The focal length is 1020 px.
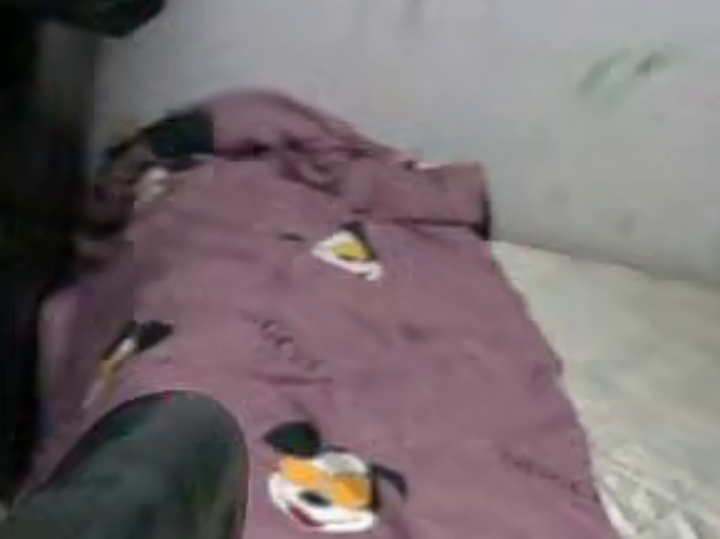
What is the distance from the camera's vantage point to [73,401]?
1098mm

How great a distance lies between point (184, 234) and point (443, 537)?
0.56m

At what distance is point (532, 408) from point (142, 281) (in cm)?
43.6

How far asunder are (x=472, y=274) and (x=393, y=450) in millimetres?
440

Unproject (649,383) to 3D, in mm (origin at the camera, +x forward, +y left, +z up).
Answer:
(1185, -349, -137)

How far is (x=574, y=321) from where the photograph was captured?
1.31 metres

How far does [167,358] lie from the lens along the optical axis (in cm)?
94.5

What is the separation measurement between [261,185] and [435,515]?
25.04 inches

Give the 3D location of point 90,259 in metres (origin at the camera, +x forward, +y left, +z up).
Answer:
(1.342, 0.337, 0.008)

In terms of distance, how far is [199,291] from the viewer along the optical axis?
1.07 meters

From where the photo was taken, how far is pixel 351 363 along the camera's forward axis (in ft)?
3.30

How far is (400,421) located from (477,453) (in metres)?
0.08

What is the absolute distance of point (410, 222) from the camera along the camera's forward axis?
54.26 inches

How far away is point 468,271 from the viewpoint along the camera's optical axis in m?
1.27

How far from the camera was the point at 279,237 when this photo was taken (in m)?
1.21

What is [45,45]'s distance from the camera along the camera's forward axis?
1090mm

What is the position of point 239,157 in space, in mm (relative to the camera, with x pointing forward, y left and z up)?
(1385, 155, 143)
